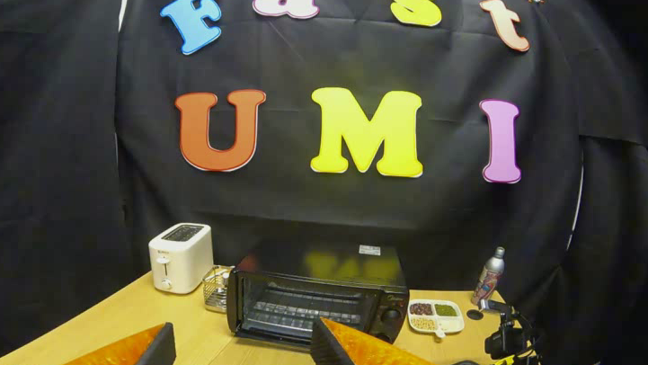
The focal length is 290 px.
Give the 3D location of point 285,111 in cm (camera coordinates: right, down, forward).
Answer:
(-10.7, -24.1, 83.4)

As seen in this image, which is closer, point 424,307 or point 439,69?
point 424,307

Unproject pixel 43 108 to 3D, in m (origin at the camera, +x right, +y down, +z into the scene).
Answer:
(-0.768, -0.280, 0.502)

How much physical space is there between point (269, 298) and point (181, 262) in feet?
0.781

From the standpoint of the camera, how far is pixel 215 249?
0.863 metres

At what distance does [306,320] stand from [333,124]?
0.597m

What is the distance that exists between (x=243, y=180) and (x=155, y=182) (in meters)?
0.309

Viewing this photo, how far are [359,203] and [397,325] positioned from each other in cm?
46.0

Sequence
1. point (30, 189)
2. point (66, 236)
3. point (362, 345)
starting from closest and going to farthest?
point (362, 345) → point (30, 189) → point (66, 236)

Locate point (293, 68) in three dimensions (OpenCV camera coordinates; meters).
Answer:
(-0.074, -0.396, 0.819)

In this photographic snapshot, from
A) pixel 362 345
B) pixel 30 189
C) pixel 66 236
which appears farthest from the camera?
pixel 66 236

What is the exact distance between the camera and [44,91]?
0.492m

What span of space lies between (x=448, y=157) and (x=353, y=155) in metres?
0.297

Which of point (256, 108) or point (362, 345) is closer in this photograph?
point (362, 345)

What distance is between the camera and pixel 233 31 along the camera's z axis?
798mm

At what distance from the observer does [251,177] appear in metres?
0.850

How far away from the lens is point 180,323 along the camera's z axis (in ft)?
1.625

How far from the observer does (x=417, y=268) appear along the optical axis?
84.7cm

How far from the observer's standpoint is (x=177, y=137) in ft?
2.742

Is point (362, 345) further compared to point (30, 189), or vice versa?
point (30, 189)

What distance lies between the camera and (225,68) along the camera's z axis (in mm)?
821

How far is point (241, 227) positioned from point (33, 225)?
66.6 cm

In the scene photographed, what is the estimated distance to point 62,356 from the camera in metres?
0.267
